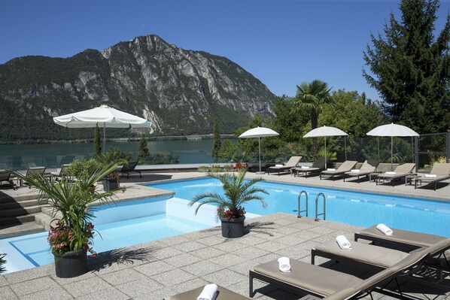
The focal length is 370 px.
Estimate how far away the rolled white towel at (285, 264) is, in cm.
411.9
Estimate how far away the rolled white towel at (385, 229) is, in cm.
562.1
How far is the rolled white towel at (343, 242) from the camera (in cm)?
479.7
